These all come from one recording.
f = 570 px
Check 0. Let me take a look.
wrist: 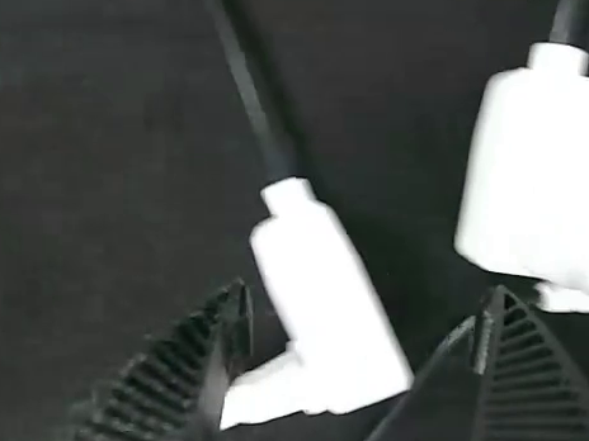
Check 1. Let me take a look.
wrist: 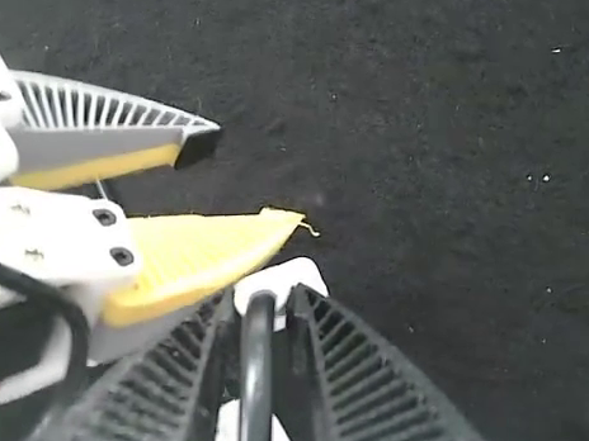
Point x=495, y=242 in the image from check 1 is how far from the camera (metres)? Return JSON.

{"value_m": 0.225}

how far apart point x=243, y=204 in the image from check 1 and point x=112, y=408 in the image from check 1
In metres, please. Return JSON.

{"value_m": 0.145}

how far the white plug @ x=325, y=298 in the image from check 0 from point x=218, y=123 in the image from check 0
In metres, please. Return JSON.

{"value_m": 0.053}

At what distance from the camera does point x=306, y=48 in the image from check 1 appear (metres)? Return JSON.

{"value_m": 0.251}

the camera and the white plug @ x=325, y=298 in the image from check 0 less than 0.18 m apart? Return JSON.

{"value": true}

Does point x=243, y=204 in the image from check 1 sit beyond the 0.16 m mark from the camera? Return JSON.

{"value": true}

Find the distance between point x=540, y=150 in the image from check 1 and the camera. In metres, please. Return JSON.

{"value_m": 0.237}

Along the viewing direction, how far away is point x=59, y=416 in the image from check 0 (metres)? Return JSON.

{"value_m": 0.163}

